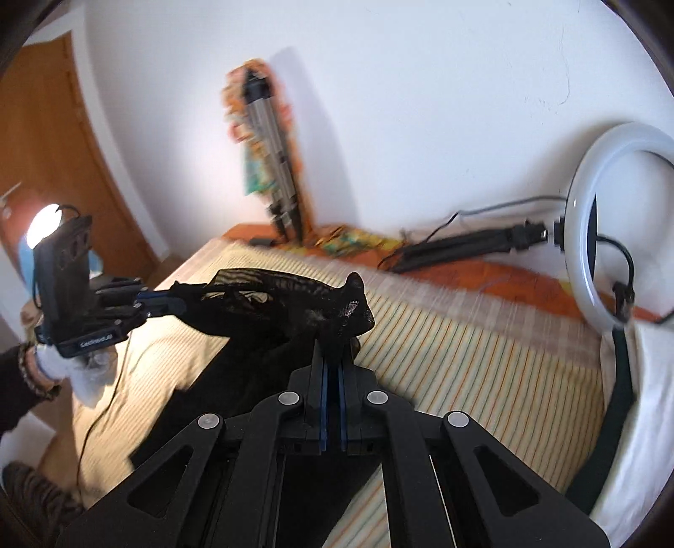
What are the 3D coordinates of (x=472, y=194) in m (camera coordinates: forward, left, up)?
(0.273, -0.170, 0.105)

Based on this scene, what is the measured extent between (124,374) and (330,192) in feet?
1.610

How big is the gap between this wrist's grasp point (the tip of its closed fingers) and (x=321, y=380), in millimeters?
45

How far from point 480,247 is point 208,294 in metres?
0.291

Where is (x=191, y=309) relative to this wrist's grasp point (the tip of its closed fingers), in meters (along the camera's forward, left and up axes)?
(0.087, 0.136, 0.008)

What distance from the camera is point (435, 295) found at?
0.294 metres

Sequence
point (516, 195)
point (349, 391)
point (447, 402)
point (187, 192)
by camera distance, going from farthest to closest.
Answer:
point (187, 192), point (516, 195), point (447, 402), point (349, 391)

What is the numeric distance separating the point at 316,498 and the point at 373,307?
22.0 centimetres

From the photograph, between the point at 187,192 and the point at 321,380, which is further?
the point at 187,192

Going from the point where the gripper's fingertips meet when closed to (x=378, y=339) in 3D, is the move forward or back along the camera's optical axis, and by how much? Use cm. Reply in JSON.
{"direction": "forward", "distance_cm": 14.1}

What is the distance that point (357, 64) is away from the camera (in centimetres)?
23.5

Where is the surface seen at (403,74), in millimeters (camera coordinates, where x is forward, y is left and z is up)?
(218, -79, 234)

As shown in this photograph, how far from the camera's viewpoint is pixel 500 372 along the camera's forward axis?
198 millimetres

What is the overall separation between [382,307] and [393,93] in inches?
10.29

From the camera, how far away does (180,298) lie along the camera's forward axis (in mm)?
195

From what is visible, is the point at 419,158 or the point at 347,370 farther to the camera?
the point at 419,158

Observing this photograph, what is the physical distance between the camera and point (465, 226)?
0.307m

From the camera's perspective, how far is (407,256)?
0.336m

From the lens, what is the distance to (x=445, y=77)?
0.641ft

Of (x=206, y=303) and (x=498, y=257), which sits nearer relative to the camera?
(x=206, y=303)

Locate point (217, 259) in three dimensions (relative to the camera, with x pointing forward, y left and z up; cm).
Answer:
(49.9, 24.3, 4.1)

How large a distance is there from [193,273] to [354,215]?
363 millimetres

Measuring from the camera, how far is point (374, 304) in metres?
0.309

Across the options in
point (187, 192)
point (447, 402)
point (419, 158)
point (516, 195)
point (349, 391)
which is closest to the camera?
point (349, 391)

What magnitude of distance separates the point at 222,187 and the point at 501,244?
2.042 ft

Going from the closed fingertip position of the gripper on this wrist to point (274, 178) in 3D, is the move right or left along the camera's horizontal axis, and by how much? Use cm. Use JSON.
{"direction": "left", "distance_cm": 9.5}

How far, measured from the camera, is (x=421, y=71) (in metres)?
0.205
